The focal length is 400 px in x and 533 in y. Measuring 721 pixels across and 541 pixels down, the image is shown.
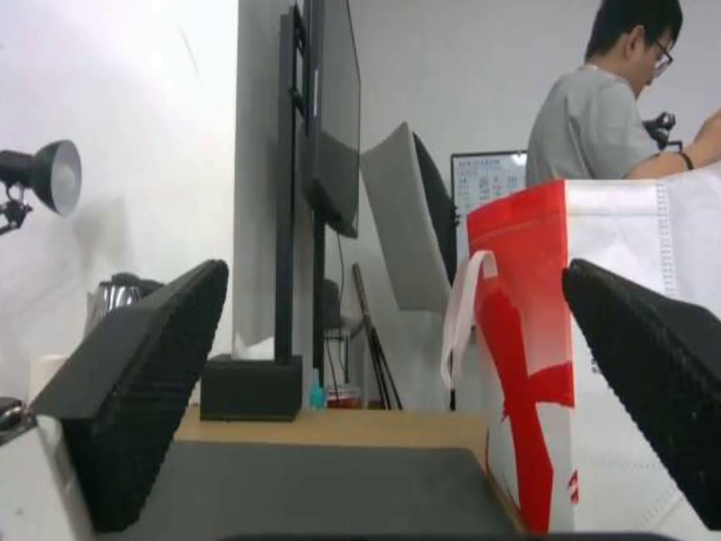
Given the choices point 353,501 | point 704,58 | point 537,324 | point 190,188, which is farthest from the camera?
point 704,58

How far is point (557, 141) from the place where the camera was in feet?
3.699

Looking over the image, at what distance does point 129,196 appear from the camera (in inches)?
39.89

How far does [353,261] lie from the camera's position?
3.198 metres

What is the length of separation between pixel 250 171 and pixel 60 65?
0.532m

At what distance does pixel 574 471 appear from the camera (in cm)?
35.7

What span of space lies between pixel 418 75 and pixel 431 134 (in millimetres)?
375

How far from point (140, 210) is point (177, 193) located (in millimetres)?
102

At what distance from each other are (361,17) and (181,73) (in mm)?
2564

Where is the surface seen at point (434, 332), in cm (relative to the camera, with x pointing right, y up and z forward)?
(57.6, -36.5, 312.3)

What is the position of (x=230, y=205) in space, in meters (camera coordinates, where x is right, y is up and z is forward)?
(-0.319, 0.120, 0.992)

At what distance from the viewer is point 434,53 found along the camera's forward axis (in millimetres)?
3150

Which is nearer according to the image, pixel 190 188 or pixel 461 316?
pixel 461 316

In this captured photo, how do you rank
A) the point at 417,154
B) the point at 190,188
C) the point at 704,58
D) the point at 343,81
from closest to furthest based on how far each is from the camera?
the point at 190,188 → the point at 343,81 → the point at 417,154 → the point at 704,58

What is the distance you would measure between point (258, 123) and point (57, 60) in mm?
523

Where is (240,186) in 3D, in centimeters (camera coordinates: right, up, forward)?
(-30.5, 15.9, 102.9)

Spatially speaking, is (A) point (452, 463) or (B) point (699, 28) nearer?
(A) point (452, 463)

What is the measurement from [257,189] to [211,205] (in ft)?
0.554

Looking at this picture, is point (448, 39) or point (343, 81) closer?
point (343, 81)

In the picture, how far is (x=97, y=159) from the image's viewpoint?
1026 mm

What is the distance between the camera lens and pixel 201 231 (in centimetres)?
99.4

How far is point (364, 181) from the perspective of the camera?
2.154 m

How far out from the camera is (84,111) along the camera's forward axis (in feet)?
3.404
